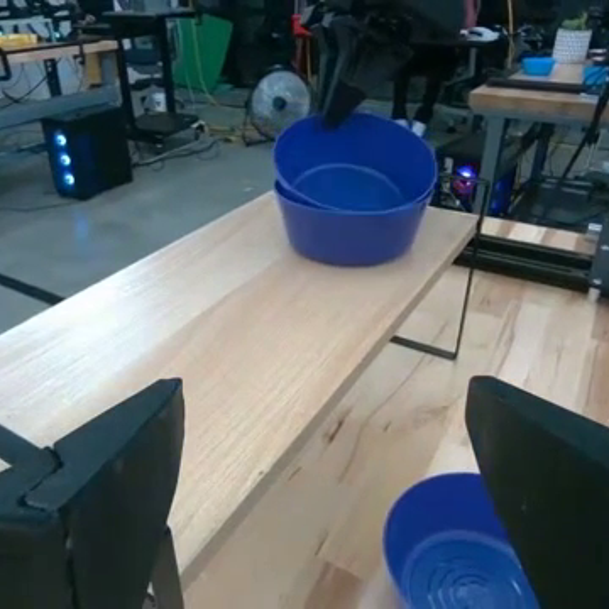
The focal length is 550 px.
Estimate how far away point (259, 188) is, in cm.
353.7
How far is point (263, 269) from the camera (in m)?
0.401
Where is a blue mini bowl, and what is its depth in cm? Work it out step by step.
Location: (339, 237)
Opposite edges: (285, 220), (413, 236)
Size in the image = √((413 − 285)² + (236 − 220)²) = 129 px
Real size ≈ 9.4 cm
Depth = focal length × real size ÷ size in the image = 550 × 9.4 ÷ 129 = 40.1 cm
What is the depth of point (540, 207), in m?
2.645
